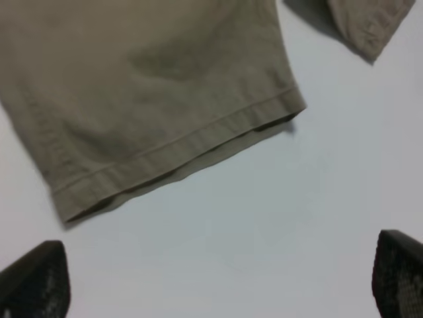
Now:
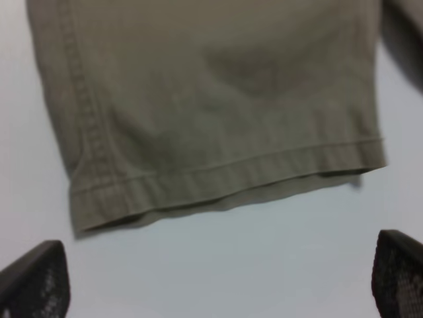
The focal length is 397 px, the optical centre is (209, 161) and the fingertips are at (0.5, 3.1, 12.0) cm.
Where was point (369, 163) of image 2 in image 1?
[292, 109]
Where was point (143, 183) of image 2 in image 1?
[105, 173]
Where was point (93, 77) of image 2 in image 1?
[44, 102]
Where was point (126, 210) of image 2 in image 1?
[97, 197]
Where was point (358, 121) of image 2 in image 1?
[275, 77]
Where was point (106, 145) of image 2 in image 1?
[68, 151]
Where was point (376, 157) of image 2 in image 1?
[296, 103]
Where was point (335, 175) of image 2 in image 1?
[268, 127]
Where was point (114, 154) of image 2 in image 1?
[76, 156]
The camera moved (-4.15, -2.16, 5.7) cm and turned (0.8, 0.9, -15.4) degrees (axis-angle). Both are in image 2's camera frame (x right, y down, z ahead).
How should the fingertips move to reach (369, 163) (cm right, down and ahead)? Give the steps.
Same point in image 1: (292, 109)
Lens distortion: small
With the camera's turn undone = (292, 109) rotated by (-0.8, -0.9, 15.4) degrees = (296, 138)
Disparity in x = 296 - 369 = -73 px
Pixels from centre = 296 - 209 = 87 px
Depth = (focal length × move right - pixels from centre × move ahead) / disparity = (397 × (-4.15) - 87 × 5.7) / (-73) = (-1647.55 - 495.9) / (-73) = -2143.45 / (-73) = 29.4 cm
Right of the camera = (x - centre x) × depth / focal length = (369 - 209) × 29.4 / 397 = 11.8 cm
Down from the camera = (y - centre y) × depth / focal length = (163 - 161) × 29.4 / 397 = 0.1 cm
Offset = (right, down, depth) - fingertips = (11.8, 0.1, 29.4) - (0.5, 3.1, 12.0) = (11.3, -3.0, 17.4) cm
Between the fingers? no
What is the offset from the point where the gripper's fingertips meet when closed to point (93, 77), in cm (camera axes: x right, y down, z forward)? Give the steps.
Same point in image 1: (44, 102)
Lens distortion: small
With the camera's turn undone = (44, 102) rotated by (-0.8, -0.9, 15.4) degrees = (58, 65)
Disparity in x = 58 - 93 = -35 px
Pixels from centre = 58 - 209 = -151 px
Depth = (focal length × move right - pixels from centre × move ahead) / disparity = (397 × (-4.15) - (-151) × 5.7) / (-35) = (-1647.55 - (-860.7)) / (-35) = -786.85 / (-35) = 22.5 cm
Right of the camera = (x - centre x) × depth / focal length = (93 - 209) × 22.5 / 397 = -6.6 cm
Down from the camera = (y - centre y) × depth / focal length = (77 - 161) × 22.5 / 397 = -4.8 cm
Offset = (right, down, depth) - fingertips = (-6.6, -4.8, 22.5) - (0.5, 3.1, 12.0) = (-7.1, -7.9, 10.5) cm
Between the fingers? no
